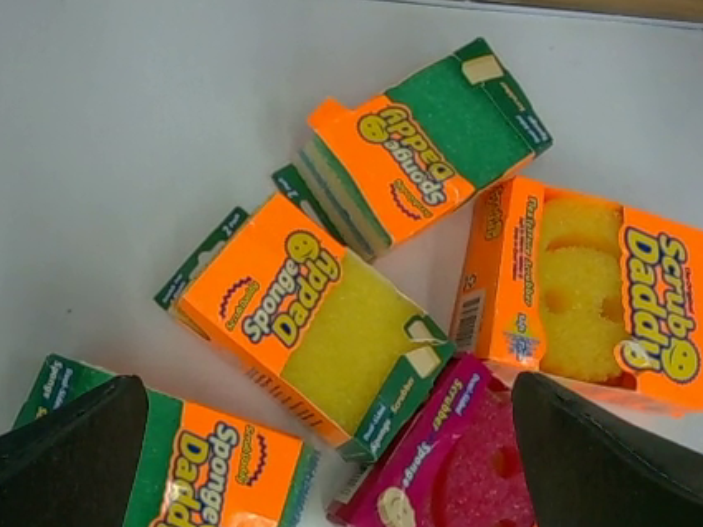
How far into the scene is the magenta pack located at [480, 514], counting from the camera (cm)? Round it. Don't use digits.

thirty centimetres

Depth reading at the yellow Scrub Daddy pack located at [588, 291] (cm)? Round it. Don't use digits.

thirty-five centimetres

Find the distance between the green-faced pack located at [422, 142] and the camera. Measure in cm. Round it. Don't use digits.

thirty-three centimetres

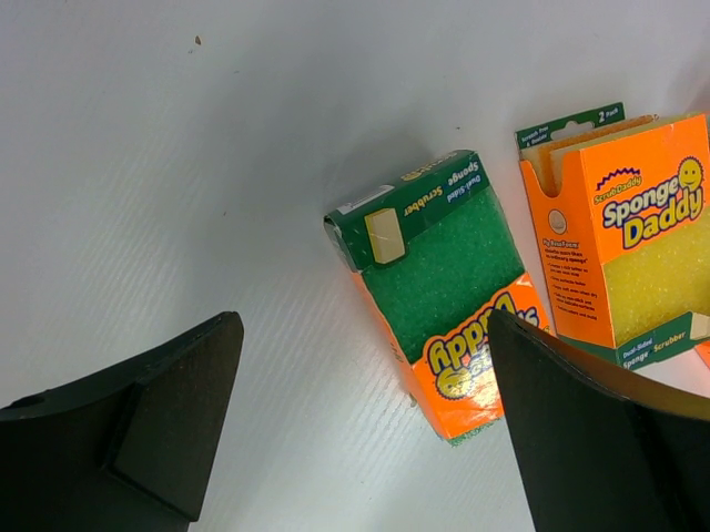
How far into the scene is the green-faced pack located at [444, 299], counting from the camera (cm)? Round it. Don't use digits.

nineteen centimetres

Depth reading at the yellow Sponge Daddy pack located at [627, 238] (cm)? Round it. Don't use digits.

twenty centimetres

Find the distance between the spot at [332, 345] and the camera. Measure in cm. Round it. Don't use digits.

twenty-four centimetres

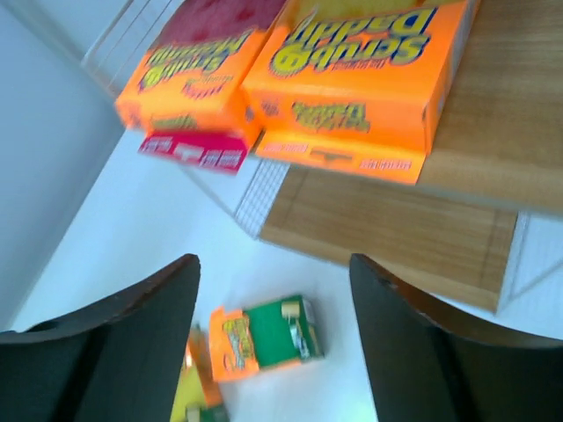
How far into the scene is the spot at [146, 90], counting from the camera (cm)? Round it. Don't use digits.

twenty-three centimetres

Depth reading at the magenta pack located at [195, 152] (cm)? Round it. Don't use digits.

twenty-four centimetres

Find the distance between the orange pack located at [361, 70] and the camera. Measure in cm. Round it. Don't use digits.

seventeen centimetres

